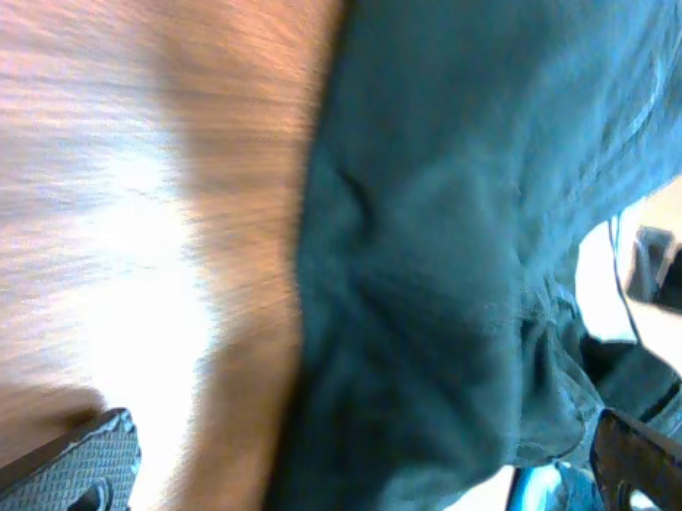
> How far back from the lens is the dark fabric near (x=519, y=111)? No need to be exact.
It's about 14 cm away.
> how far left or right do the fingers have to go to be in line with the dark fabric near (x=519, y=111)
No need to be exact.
My estimate is 4 cm right.
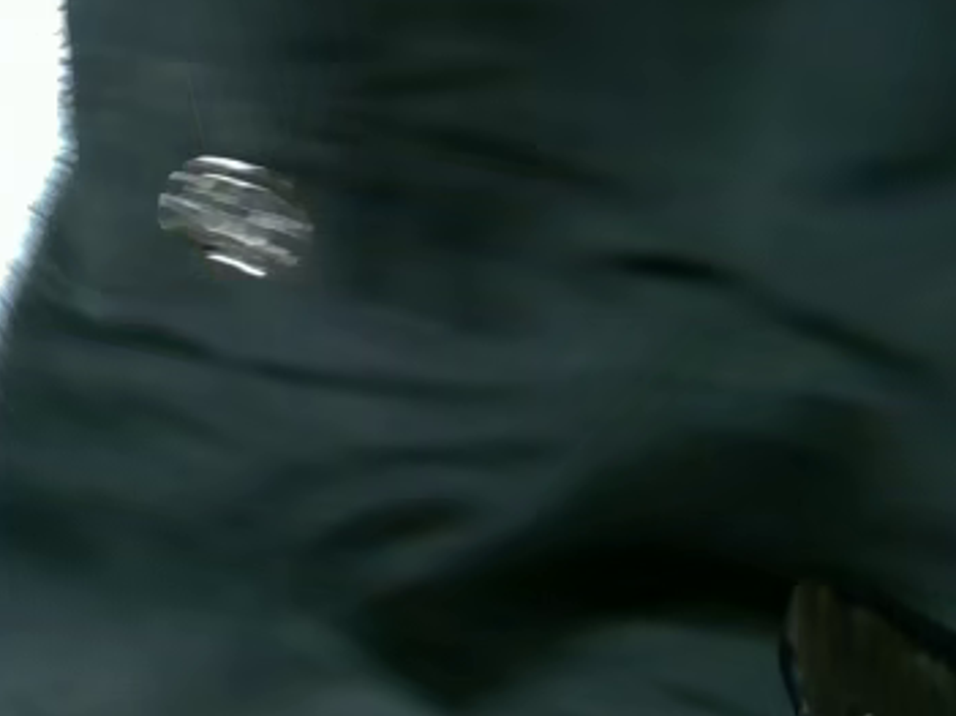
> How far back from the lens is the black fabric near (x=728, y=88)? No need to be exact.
It's about 14 cm away.
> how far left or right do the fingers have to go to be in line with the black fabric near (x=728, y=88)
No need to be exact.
My estimate is 6 cm right.
